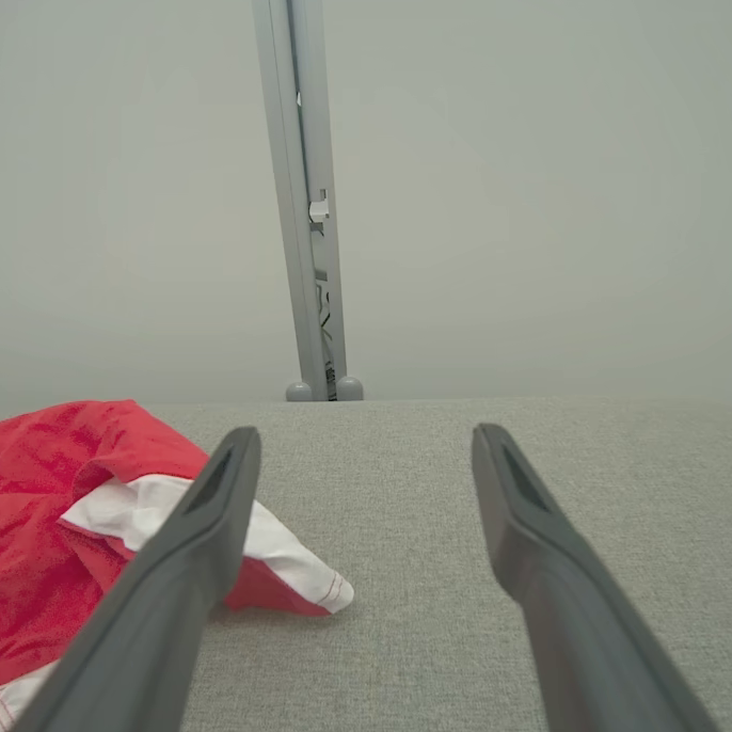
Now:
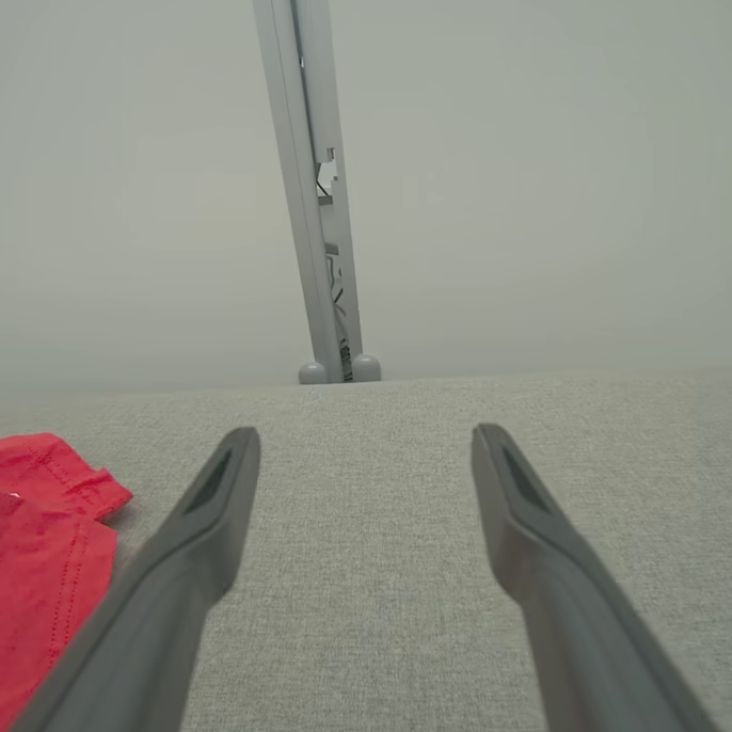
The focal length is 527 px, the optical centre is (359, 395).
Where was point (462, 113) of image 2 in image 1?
[443, 163]
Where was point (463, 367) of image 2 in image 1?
[439, 391]
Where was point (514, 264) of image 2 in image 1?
[487, 298]
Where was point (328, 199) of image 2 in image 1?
[319, 226]
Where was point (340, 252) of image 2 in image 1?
[329, 278]
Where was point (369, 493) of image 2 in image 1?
[350, 494]
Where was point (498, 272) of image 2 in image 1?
[473, 305]
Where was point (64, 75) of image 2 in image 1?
[82, 111]
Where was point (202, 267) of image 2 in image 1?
[200, 290]
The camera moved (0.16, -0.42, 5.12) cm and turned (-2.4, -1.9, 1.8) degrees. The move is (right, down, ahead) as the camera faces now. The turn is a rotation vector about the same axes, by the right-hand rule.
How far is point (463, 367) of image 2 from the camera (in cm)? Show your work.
Same point in image 1: (439, 391)
Lens distortion: small
Without the rotation = (439, 391) rotated by (2.4, 1.9, -1.8) degrees = (457, 366)
Parallax in x = 457 - 463 = -6 px, too small to triangulate
Estimated depth ≈ 72.4 cm
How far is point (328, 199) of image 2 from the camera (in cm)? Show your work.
Same point in image 1: (319, 226)
Lens distortion: small
Without the rotation = (319, 226) rotated by (2.4, 1.9, -1.8) degrees = (330, 203)
Parallax in y = 203 - 199 = 4 px, too small to triangulate
Estimated depth ≈ 62.3 cm
